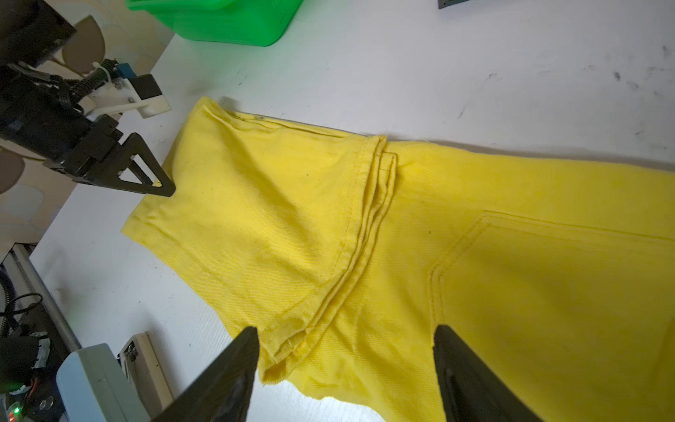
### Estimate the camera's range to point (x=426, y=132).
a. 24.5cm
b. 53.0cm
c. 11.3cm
a

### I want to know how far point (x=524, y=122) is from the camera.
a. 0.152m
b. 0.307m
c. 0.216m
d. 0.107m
c

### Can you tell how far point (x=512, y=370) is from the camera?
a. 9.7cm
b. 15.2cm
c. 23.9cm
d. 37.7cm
b

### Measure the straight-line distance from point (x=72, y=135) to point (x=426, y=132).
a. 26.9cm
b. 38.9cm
b

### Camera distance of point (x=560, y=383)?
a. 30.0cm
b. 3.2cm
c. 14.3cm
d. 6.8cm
c

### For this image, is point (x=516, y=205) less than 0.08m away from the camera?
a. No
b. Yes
a

